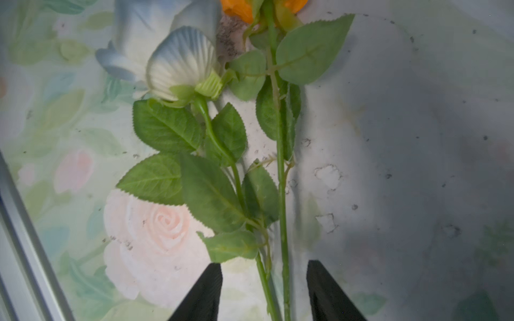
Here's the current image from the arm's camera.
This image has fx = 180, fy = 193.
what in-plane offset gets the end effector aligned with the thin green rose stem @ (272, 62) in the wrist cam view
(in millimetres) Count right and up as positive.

(7, 92)

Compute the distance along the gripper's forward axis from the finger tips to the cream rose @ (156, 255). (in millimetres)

44

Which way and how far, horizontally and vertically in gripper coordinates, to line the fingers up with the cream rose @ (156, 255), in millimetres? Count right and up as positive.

(-90, -46)

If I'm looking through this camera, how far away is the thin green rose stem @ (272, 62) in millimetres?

120

